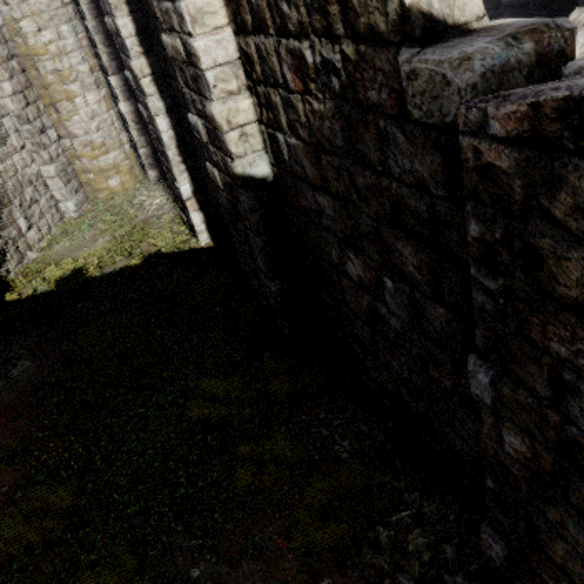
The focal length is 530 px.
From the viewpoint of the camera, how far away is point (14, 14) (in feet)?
39.6

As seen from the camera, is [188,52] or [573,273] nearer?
[573,273]

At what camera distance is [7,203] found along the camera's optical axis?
12.4 metres

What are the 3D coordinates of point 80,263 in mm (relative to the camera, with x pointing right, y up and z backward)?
(-4690, 678, -11857)

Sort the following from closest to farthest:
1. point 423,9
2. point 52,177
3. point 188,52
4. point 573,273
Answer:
point 573,273
point 423,9
point 188,52
point 52,177

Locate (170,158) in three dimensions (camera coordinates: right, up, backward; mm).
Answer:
(-2262, 2521, -9808)

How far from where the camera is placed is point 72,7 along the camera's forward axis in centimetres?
1277

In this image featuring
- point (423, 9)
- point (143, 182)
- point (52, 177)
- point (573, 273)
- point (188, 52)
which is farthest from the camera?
point (143, 182)

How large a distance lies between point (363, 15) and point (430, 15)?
18.7 inches

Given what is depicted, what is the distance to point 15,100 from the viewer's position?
12558 mm

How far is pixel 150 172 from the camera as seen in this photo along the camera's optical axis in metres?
14.7

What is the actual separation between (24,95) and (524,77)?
1331 centimetres

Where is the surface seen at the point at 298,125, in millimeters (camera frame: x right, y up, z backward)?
(64, 1556, -4831)

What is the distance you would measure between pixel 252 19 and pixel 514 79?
112 inches

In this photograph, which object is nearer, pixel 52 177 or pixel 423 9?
pixel 423 9

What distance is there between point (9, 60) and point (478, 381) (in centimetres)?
1366

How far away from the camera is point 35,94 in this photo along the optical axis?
13.3 meters

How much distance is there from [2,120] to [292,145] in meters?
10.4

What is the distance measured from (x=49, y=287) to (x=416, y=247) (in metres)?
9.78

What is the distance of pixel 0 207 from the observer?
1218 centimetres

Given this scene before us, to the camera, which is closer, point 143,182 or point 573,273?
point 573,273

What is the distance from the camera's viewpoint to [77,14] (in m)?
12.9

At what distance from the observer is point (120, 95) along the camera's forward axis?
44.2 ft
